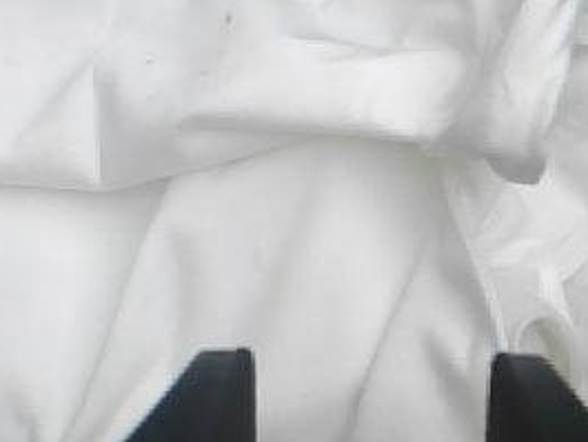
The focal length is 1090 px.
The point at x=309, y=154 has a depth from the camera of 29.5 centimetres.
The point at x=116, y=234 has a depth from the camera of 31.8 centimetres.
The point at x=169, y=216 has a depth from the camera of 31.2 centimetres.
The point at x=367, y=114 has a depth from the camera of 27.2 centimetres.
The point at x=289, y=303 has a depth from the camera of 29.2 centimetres.
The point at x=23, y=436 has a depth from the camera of 31.2 centimetres.
